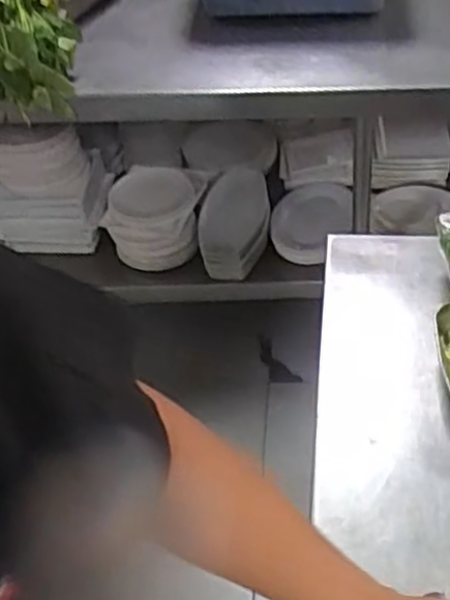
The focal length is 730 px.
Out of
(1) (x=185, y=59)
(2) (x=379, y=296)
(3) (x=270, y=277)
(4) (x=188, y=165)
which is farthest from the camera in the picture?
(4) (x=188, y=165)

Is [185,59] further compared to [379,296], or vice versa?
[185,59]

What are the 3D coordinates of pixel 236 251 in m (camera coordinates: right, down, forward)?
(0.034, -0.106, 1.729)

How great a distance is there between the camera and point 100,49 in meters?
1.50

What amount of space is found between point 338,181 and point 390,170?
0.14 metres

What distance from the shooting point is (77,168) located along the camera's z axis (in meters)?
1.92

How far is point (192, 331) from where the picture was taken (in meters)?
2.08

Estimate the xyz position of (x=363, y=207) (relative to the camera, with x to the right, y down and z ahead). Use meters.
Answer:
(0.326, -0.211, 1.694)

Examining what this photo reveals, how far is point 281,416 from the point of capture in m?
2.02

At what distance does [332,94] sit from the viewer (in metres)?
1.32

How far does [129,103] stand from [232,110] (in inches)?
7.14

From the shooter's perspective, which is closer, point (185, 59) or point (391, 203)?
point (185, 59)

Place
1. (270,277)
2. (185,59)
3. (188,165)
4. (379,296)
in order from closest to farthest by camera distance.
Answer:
(379,296) < (185,59) < (270,277) < (188,165)

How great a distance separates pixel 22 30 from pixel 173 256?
62.3 centimetres

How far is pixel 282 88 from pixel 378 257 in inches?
19.31

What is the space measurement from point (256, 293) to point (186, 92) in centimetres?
51.1

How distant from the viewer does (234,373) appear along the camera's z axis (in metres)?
2.09

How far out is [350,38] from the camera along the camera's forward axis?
144.8 centimetres

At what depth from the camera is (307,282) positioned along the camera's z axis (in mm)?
1723

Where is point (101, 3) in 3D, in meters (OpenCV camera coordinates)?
(-0.233, -0.590, 1.624)

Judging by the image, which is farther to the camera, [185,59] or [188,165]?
[188,165]

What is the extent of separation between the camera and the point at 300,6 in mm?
1514

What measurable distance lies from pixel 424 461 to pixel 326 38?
1.00 meters
